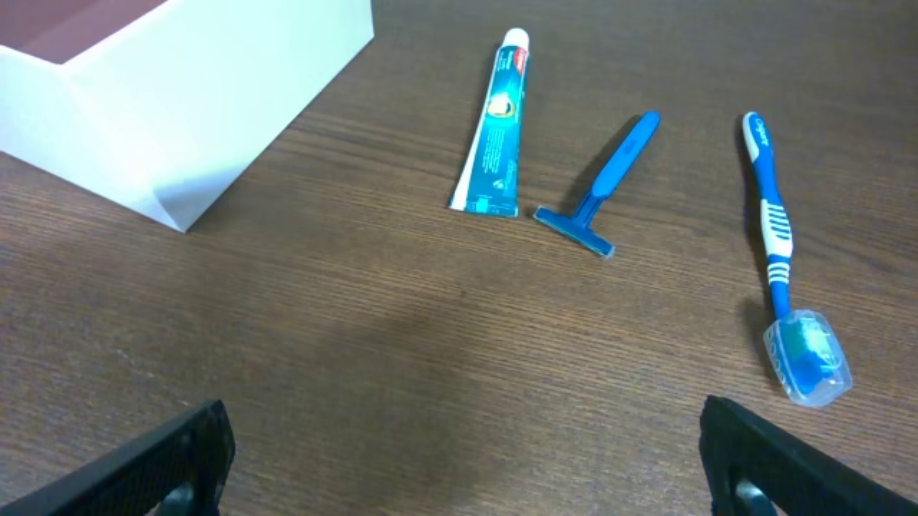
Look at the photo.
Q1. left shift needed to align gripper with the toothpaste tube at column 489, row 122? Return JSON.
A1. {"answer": false}

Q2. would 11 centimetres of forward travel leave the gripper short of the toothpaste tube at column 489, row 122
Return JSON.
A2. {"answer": true}

